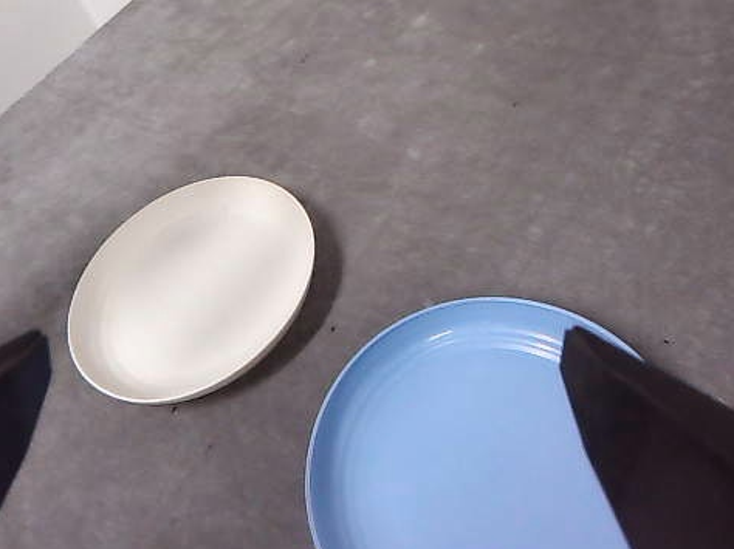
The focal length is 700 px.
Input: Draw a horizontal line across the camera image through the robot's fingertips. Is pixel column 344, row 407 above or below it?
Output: below
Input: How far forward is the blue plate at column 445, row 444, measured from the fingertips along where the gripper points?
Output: roughly 21.2 centimeters
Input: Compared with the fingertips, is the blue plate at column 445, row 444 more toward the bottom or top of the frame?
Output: bottom
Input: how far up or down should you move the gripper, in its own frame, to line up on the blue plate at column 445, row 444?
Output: down 21.0 centimeters
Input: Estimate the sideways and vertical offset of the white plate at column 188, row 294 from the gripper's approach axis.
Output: left 9.1 centimeters, down 20.5 centimeters
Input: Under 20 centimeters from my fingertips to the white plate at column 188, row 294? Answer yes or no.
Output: no
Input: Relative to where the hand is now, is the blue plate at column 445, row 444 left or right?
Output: right
